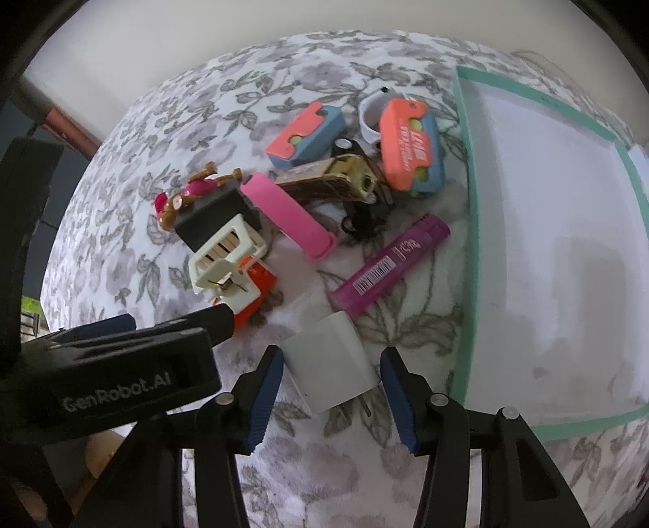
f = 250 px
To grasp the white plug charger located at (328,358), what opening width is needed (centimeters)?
4.0 centimeters.

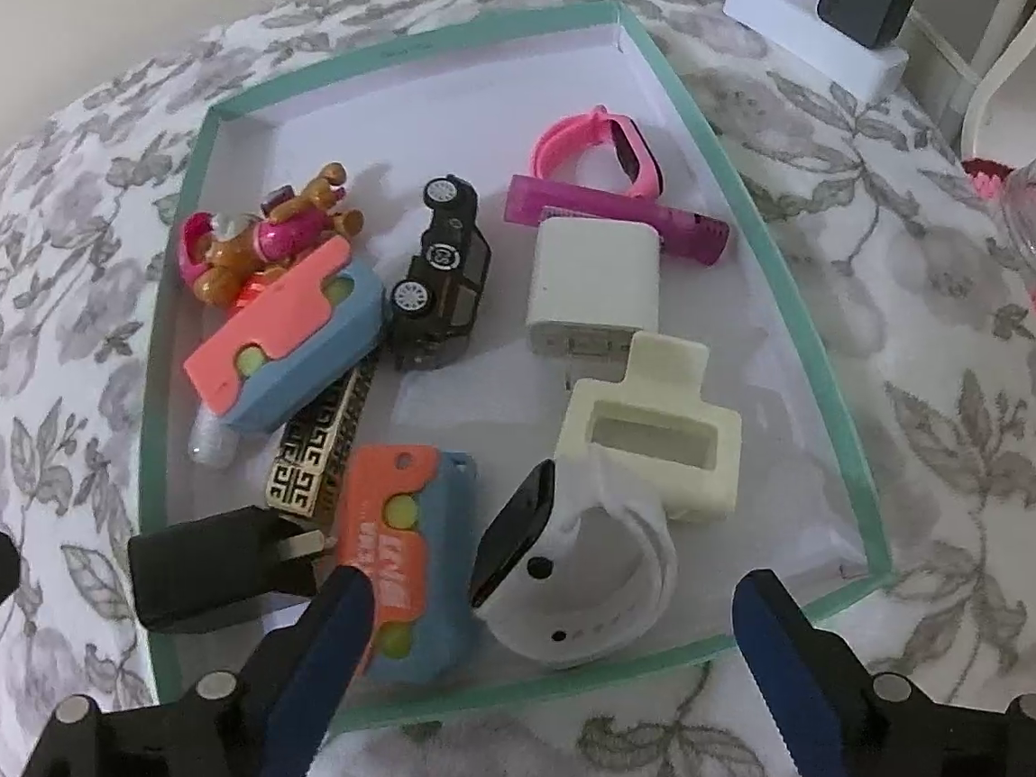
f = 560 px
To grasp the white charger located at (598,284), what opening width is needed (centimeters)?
4.1 centimeters.

